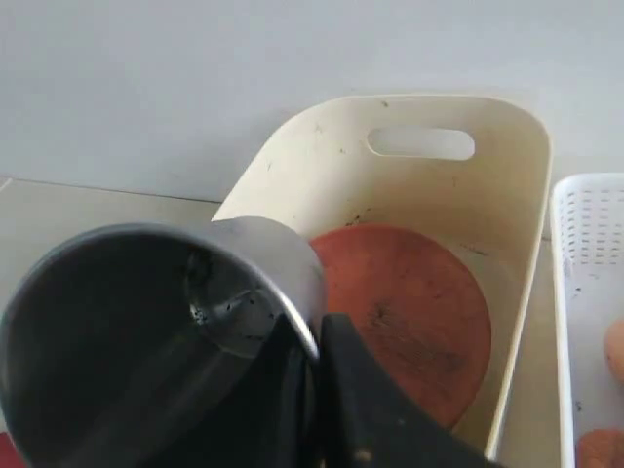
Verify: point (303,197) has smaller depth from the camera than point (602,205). No.
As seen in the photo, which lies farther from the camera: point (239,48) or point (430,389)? Point (239,48).
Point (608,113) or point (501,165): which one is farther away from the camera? Point (501,165).
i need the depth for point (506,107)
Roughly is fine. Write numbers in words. Twenty-nine centimetres.
